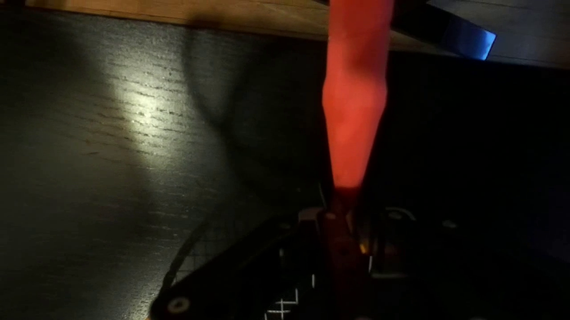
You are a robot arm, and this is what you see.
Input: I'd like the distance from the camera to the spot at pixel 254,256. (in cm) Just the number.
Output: 10
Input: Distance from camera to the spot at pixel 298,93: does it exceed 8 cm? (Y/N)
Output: Y
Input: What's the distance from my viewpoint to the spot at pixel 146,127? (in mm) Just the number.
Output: 206
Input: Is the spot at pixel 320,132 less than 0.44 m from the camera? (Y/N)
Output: Y
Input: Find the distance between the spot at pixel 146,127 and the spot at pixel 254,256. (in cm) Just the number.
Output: 14
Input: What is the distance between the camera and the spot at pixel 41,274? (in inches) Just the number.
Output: 9
